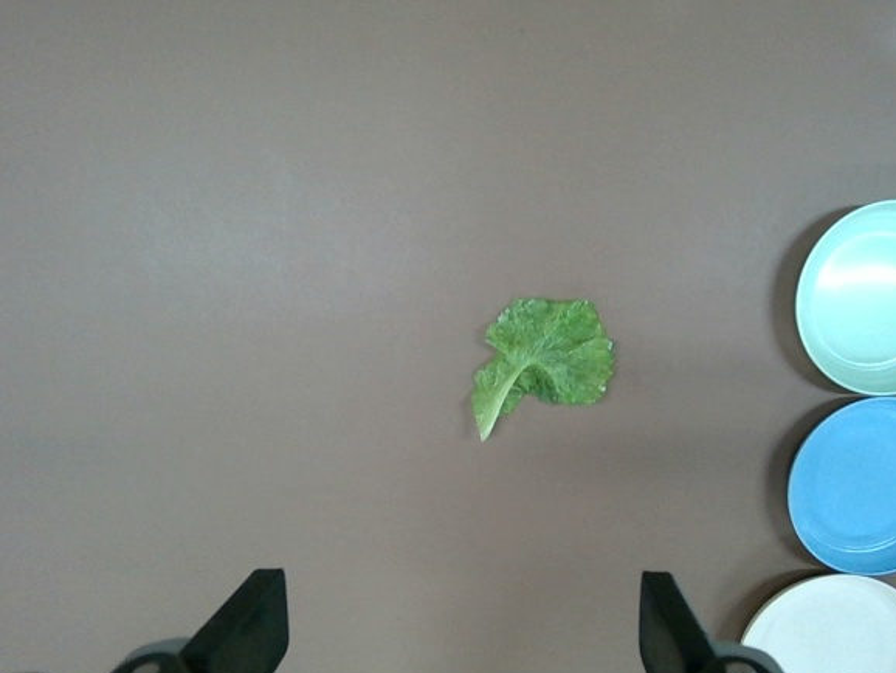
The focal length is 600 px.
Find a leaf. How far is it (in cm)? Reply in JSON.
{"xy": [552, 348], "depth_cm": 61.4}
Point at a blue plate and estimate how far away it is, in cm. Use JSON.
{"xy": [879, 473], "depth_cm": 65.7}
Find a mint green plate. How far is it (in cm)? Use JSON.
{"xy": [890, 293], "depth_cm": 62.7}
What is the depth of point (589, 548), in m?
0.66
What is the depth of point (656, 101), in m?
0.60
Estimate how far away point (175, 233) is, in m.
0.59
